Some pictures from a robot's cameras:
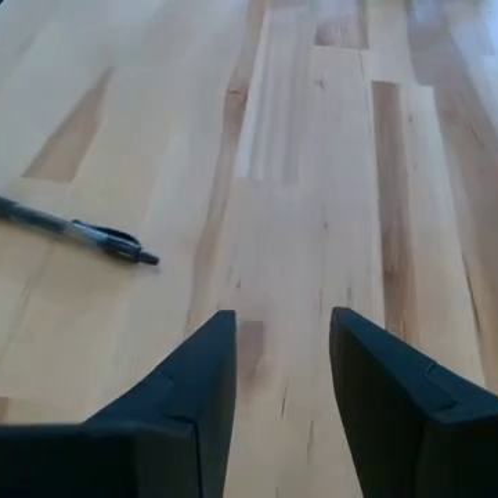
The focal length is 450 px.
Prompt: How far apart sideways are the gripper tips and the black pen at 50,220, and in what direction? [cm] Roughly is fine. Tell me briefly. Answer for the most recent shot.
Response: Maybe 11 cm left.

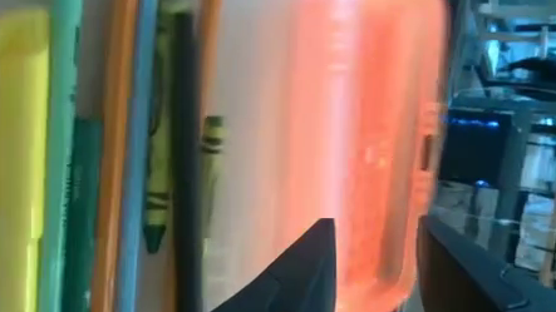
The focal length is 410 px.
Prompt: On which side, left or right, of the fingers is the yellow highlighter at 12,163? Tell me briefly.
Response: Left, that's it.

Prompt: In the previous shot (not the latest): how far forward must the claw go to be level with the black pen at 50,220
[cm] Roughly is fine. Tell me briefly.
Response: 14 cm from the fingertips.

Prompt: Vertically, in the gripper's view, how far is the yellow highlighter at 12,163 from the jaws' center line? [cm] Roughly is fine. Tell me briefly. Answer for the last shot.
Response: The yellow highlighter at 12,163 is 2 cm up.

